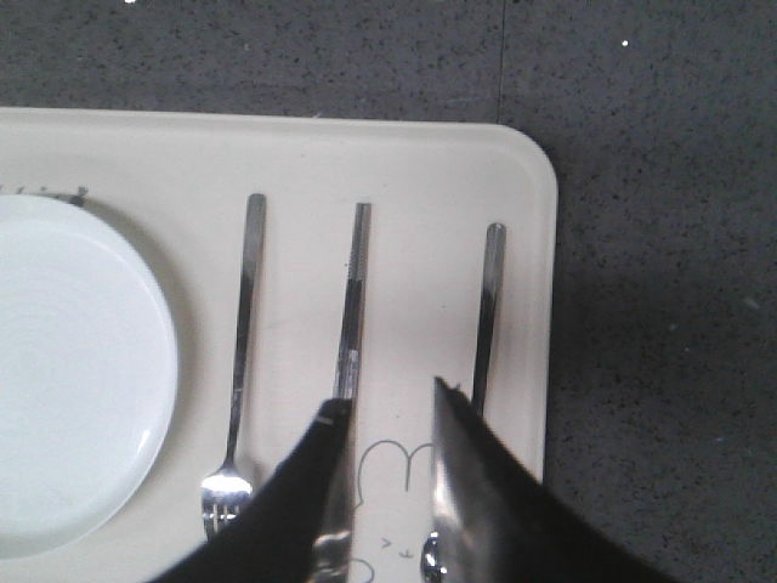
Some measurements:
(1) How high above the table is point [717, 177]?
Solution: 0.0 cm
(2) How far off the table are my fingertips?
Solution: 18.1 cm
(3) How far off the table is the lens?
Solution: 30.0 cm
